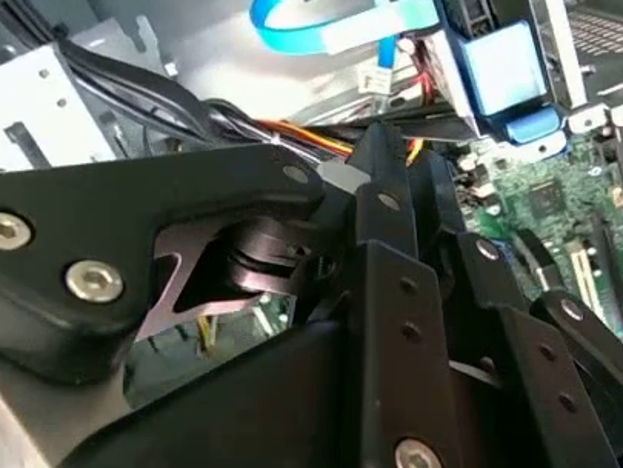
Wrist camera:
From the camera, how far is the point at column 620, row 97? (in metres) 0.206 m.
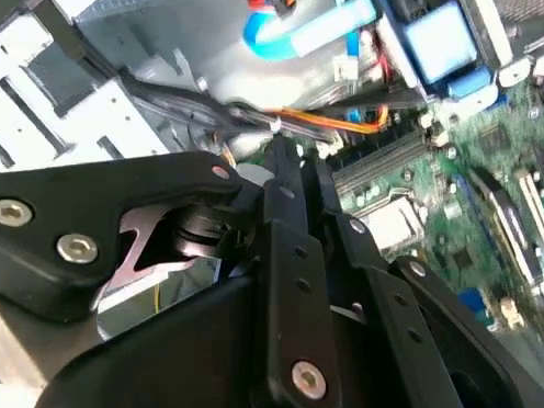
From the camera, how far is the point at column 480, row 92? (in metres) 0.194 m.
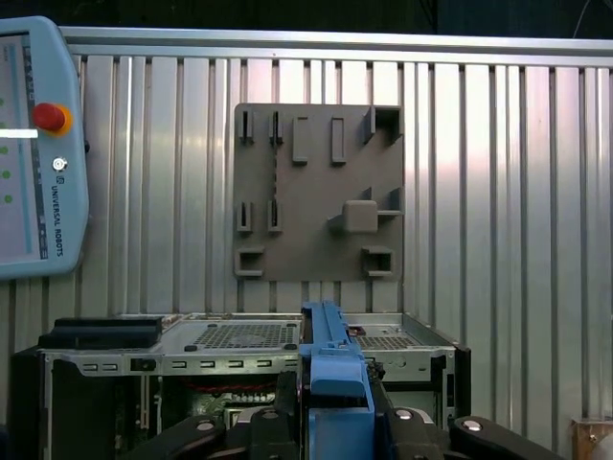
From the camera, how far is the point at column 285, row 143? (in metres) 0.462 m.
